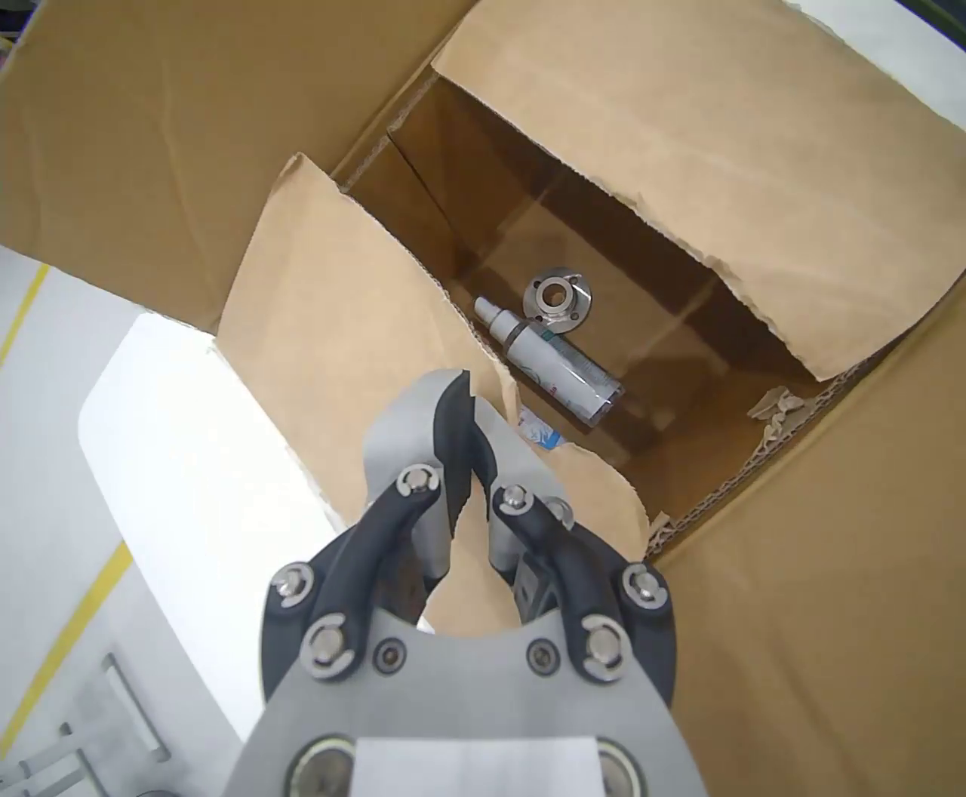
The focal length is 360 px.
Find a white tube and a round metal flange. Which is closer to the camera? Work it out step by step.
White tube: at (547, 358), depth ≈ 27.1 cm
Round metal flange: at (558, 298), depth ≈ 30.2 cm
Depths: 27.1 < 30.2
Closer: white tube
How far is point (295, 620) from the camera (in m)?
0.064
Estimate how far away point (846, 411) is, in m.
0.118
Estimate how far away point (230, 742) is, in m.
1.139
